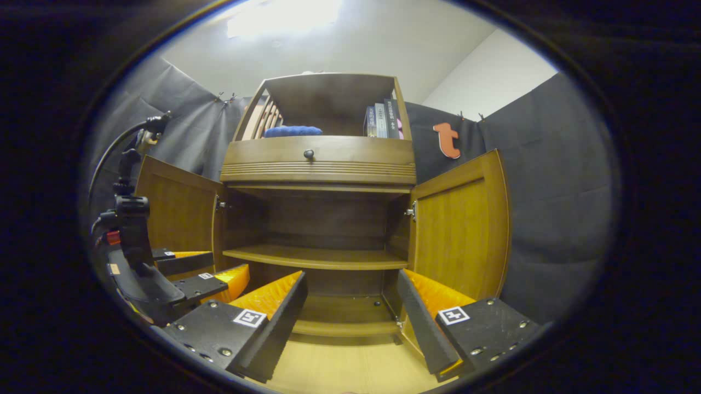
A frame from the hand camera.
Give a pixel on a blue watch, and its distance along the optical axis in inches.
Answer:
I can't tell, because I don't see any blue watch.
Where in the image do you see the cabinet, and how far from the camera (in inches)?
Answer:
(317, 164), 17.6 inches
